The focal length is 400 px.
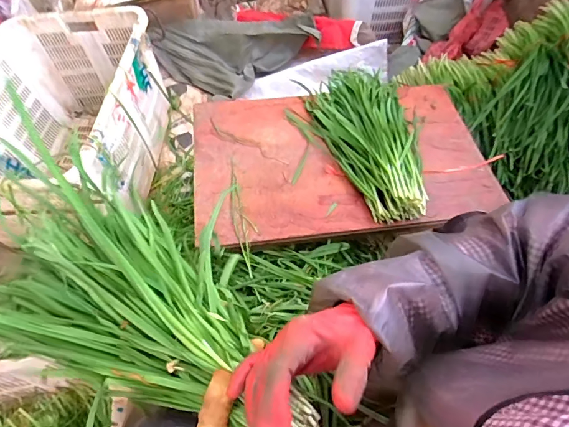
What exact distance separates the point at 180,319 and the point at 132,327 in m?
0.045

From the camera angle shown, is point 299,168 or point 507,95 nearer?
point 299,168

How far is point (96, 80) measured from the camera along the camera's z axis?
4.816 feet

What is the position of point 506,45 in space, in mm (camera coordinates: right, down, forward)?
(654, -496, 1171)

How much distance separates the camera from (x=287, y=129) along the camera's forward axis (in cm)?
86.8

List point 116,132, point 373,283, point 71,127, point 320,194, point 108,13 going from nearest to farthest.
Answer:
point 373,283, point 320,194, point 116,132, point 108,13, point 71,127

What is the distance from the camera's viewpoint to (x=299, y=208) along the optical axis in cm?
74.4

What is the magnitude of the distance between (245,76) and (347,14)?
0.531 metres

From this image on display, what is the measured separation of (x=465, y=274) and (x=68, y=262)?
38.4 cm

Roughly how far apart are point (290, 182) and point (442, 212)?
29.5 cm

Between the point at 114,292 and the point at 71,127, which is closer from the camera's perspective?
the point at 114,292

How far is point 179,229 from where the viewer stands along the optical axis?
1.100 meters

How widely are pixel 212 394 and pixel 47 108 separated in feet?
4.623

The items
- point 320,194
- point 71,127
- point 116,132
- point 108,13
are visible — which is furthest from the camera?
point 71,127

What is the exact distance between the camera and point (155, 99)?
4.255ft

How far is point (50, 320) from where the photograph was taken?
0.377 m

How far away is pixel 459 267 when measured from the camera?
378mm

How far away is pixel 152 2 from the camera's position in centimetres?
143.5

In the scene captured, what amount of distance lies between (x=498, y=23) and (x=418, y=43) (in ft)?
1.009

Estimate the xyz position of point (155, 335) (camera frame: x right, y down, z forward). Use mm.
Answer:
(-116, 109, 358)

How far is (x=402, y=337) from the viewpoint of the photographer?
13.52 inches

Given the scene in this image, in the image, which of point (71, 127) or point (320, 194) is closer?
point (320, 194)

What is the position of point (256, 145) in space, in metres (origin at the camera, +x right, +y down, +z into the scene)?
(-0.058, -0.144, 0.839)
